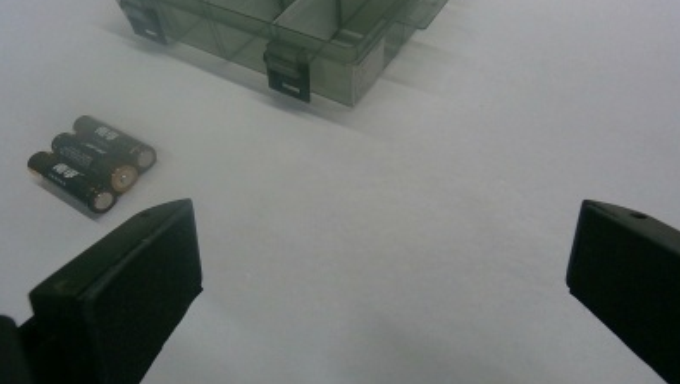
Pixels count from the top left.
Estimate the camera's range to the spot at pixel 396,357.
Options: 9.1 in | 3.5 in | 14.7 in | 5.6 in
5.6 in

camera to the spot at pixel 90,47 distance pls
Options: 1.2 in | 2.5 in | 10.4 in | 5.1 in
10.4 in

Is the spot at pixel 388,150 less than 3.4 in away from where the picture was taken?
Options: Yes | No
No

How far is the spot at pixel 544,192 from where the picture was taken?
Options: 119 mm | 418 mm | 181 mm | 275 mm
181 mm

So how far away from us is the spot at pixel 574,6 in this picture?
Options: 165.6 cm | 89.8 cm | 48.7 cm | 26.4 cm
26.4 cm

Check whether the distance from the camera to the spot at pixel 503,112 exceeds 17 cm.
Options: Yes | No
Yes

